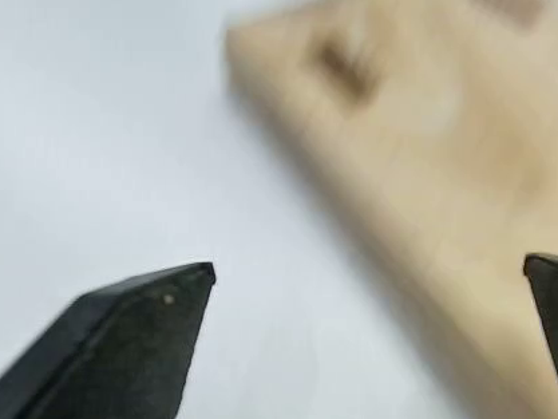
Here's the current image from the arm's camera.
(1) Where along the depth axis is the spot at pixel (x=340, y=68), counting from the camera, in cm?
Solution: 18.1 centimetres.
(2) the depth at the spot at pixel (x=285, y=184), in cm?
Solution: Close to 17.3 centimetres.
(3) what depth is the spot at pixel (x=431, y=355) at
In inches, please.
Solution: Maybe 5.0 inches.
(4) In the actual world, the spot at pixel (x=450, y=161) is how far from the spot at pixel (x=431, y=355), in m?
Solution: I get 0.072 metres.
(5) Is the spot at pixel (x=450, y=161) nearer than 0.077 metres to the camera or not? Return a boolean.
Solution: False
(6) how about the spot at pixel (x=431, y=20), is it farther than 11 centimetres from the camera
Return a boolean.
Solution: True
